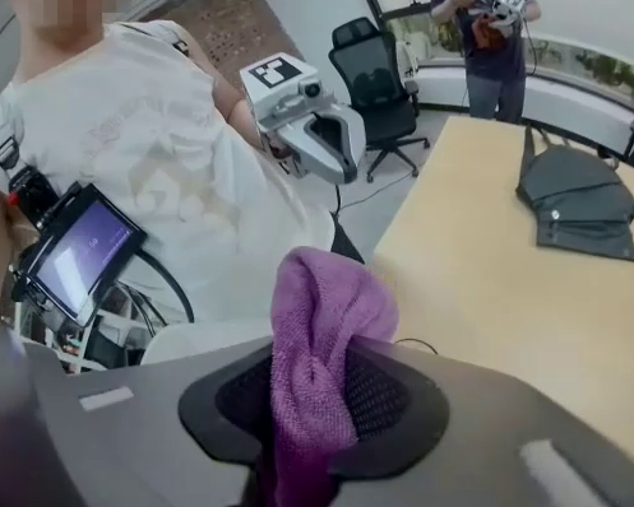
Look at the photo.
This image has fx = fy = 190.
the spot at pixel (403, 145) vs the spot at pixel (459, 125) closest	The spot at pixel (459, 125)
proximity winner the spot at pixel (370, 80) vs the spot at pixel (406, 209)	The spot at pixel (406, 209)
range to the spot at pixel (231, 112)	0.33 m
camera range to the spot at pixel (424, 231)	0.43 m
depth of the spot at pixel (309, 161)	0.18 m
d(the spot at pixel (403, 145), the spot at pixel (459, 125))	1.25 m
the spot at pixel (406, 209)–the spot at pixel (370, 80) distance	1.45 m
